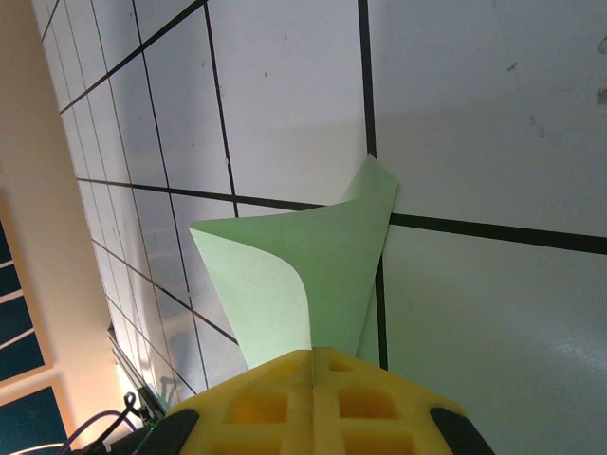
Input: Assess if the spot at pixel (51, 45) is at a larger distance from the camera than the spot at pixel (16, 217). True or false?
Output: False.
Input: At what distance from the camera does the spot at pixel (494, 85) appear, in mm? Number only.
Output: 91
Input: How far into the scene is the spot at pixel (286, 258), counting from the camera, in mm? Number only.
Output: 118
Input: Given 72 mm, is the spot at pixel (577, 377) nearer the camera than that? True or false?
Output: False.
Input: How much distance separates the camera from the spot at pixel (222, 209), in mm? Number only.
Output: 221
Input: Estimate the distance from the camera to the spot at pixel (90, 409). (in mm) Number only.
Output: 734
Input: How far from the spot at pixel (286, 258) is the spot at pixel (90, 409), in mm? Number only.
Output: 820
